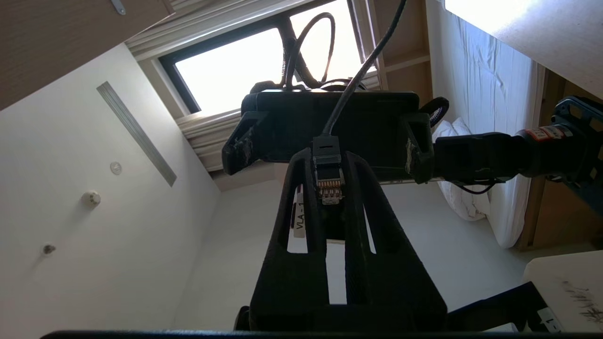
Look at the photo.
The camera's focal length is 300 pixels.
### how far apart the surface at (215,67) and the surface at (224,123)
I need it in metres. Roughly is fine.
0.5

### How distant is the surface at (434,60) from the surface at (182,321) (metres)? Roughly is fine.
2.7

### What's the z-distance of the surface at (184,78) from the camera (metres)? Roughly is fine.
3.0

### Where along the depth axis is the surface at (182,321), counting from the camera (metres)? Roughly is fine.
2.3

